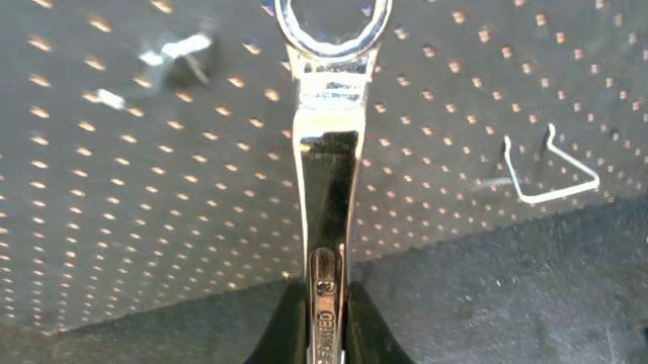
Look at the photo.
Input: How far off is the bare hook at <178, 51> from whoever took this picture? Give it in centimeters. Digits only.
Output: 13.8
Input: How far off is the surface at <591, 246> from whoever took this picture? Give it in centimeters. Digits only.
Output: 26.8
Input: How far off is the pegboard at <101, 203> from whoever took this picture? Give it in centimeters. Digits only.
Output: 20.0
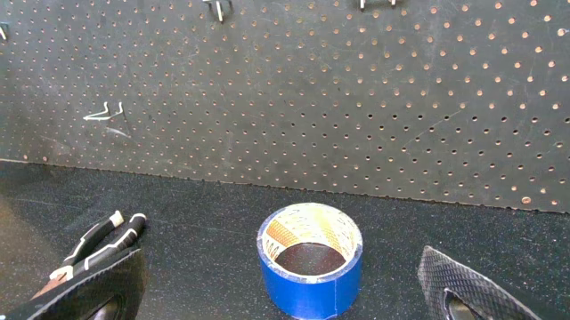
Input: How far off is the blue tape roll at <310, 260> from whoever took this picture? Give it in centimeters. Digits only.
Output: 29.0
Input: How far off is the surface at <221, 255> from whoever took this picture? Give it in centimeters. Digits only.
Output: 30.8
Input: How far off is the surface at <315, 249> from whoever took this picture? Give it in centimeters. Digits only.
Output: 30.2
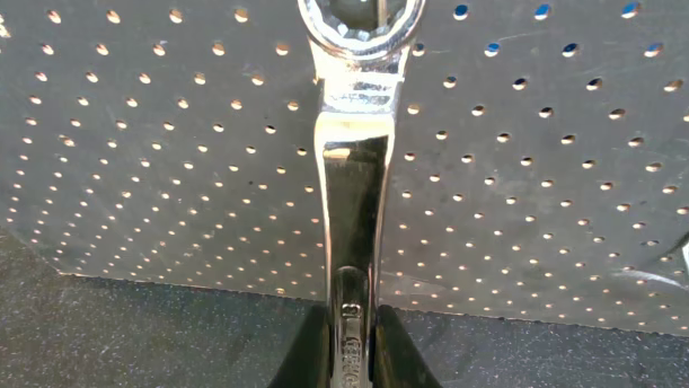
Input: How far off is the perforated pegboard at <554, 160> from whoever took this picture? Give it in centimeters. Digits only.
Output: 16.1
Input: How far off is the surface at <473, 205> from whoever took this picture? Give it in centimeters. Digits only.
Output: 18.9
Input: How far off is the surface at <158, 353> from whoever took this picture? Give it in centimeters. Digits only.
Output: 27.5
